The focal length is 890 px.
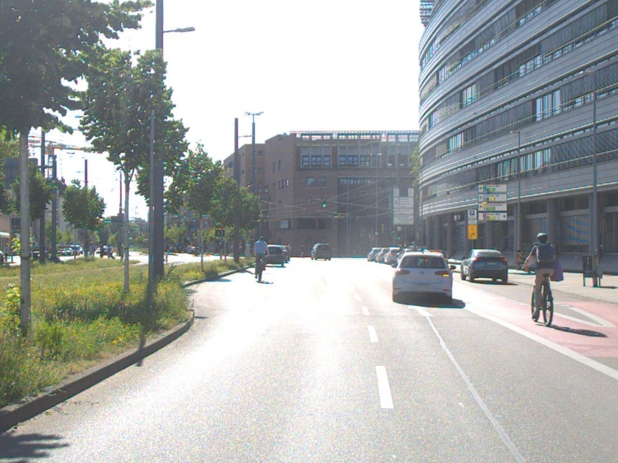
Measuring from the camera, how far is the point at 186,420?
7.38 m

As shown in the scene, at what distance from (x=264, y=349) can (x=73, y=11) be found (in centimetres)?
515

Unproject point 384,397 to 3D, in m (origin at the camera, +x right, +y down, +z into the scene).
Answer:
(0.74, 1.58, 8.94)

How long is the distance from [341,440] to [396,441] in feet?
1.48

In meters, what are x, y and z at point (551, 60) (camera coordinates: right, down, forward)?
(14.77, -9.92, 55.23)

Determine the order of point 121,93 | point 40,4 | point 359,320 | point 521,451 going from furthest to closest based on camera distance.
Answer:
point 121,93, point 359,320, point 40,4, point 521,451

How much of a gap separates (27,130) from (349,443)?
19.0ft

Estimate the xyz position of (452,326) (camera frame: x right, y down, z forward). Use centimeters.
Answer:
(277, 176, 1750)

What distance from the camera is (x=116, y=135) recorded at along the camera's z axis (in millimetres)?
21574

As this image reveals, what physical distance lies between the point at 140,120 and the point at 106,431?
15.7m

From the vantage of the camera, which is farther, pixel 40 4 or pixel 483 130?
pixel 483 130

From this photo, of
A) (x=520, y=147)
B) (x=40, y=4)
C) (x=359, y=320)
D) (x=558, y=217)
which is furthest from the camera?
(x=520, y=147)

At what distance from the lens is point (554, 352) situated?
13.4m

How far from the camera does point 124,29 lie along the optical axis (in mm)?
11382

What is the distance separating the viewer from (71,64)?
11704mm

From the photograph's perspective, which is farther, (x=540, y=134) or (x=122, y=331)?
(x=540, y=134)

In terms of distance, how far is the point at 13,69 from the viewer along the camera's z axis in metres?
10.0

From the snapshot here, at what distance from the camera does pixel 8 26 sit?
10309 mm

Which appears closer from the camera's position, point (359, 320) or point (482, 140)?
point (359, 320)

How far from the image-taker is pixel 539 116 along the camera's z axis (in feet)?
186

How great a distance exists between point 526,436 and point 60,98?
6554 mm

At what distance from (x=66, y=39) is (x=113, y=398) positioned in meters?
4.30

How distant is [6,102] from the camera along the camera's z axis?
1049 cm
